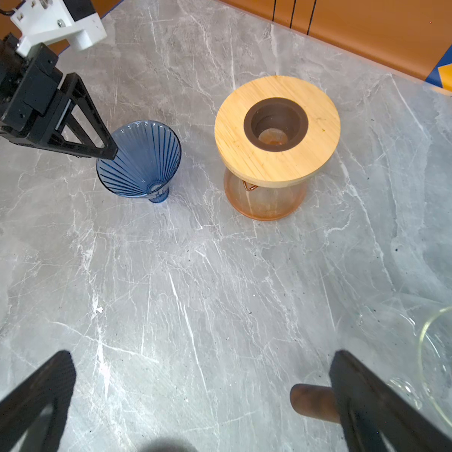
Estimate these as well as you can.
**Which side of the gripper, right or left, faces away from the brown handle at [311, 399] in the camera image?**
left

**In the camera image, does the brown handle fail to be on the gripper's left?**
yes

